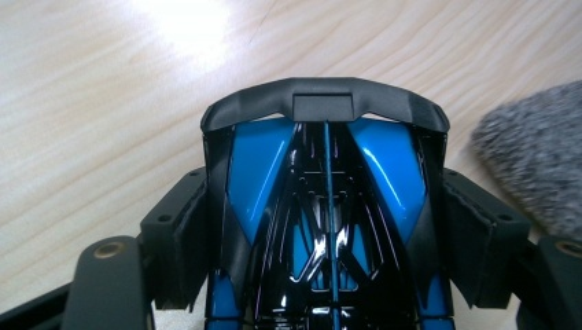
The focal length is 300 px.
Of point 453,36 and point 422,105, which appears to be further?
point 453,36

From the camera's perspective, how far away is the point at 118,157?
12.9cm

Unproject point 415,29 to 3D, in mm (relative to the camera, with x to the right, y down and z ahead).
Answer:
(69, -76, 166)

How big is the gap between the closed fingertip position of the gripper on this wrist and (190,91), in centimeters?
8.0

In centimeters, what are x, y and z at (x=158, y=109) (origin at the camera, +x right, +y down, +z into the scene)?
(-6.3, -2.7, 14.1)

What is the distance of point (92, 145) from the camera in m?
0.13

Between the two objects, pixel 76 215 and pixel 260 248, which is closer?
pixel 260 248

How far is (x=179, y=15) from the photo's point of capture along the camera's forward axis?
172 mm

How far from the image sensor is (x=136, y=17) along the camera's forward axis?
6.72 inches

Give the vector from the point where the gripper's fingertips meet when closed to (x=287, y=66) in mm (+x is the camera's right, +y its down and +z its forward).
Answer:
(-12, -58, 40)

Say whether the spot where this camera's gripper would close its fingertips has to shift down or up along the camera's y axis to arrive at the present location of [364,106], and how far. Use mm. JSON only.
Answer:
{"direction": "up", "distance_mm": 23}

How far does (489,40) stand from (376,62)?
67mm

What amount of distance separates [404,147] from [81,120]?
0.14 m

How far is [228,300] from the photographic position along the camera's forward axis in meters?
0.07

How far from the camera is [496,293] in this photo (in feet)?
0.21

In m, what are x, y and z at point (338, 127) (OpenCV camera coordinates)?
(0.012, -0.010, 0.077)

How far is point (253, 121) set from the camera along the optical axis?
3.00 inches

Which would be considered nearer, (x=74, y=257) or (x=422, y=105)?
(x=422, y=105)

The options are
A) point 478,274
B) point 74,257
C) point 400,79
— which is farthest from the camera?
point 400,79

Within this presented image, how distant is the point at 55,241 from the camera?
0.369ft

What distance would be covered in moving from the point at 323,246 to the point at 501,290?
39mm

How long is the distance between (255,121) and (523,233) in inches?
2.49

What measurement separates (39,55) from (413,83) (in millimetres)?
196

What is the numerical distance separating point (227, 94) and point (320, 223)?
0.313ft

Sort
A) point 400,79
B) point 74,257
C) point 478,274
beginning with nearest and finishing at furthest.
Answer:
point 478,274 < point 74,257 < point 400,79

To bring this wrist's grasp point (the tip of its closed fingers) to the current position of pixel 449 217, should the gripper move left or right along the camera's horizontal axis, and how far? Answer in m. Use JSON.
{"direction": "right", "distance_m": 0.030}

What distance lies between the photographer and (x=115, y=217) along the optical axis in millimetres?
117
